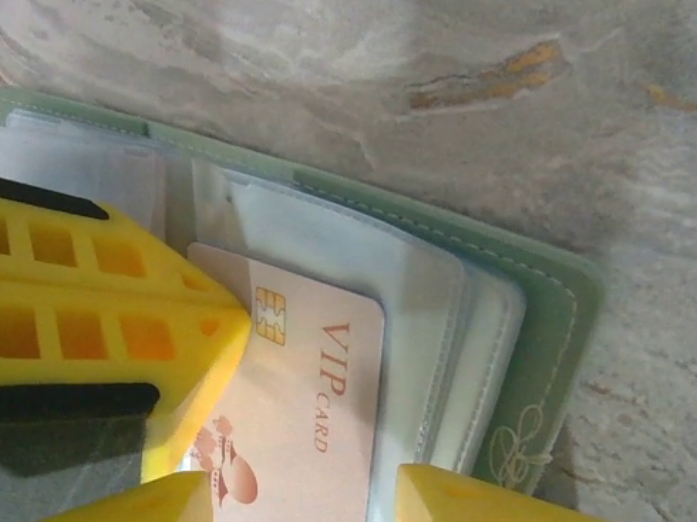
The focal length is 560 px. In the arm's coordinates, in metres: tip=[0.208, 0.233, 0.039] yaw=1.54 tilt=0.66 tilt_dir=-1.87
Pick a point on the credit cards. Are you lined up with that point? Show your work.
Credit cards: pixel (317, 411)
Where the gripper would land, going straight down: (362, 442)
Offset right in the image ≈ -0.011 m
Offset up in the image ≈ 0.004 m
Image right, in the arm's axes = (cos(yaw), sin(yaw)) = (cos(1.54), sin(1.54)) = (0.031, 1.000)
Image up, in the arm's axes = (-sin(yaw), cos(yaw)) = (-1.000, 0.031)
Move = offset right × image right + offset up × image up = -0.011 × (0.031, 1.000) + 0.004 × (-1.000, 0.031) = (-0.004, -0.011) m
Goal = tip + move = (0.208, 0.233) + (-0.004, -0.011) = (0.204, 0.222) m
Length of the move = √((-0.004)² + (-0.011)²) = 0.012 m
Lined up (within 0.02 m)? 0.012 < 0.02, so yes
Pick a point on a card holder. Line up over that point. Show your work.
Card holder: pixel (552, 326)
Where the gripper would land, going straight down: (362, 442)
Offset right in the image ≈ 0.030 m
Offset up in the image ≈ 0.028 m
Image right, in the arm's axes = (cos(yaw), sin(yaw)) = (cos(1.54), sin(1.54)) = (0.031, 1.000)
Image up, in the arm's axes = (-sin(yaw), cos(yaw)) = (-1.000, 0.031)
Move = offset right × image right + offset up × image up = 0.030 × (0.031, 1.000) + 0.028 × (-1.000, 0.031) = (-0.027, 0.031) m
Goal = tip + move = (0.208, 0.233) + (-0.027, 0.031) = (0.181, 0.264) m
Length of the move = √((-0.027)² + 0.031²) = 0.041 m
Lined up before the move (within 0.02 m)? 0.041 ≥ 0.02, so no
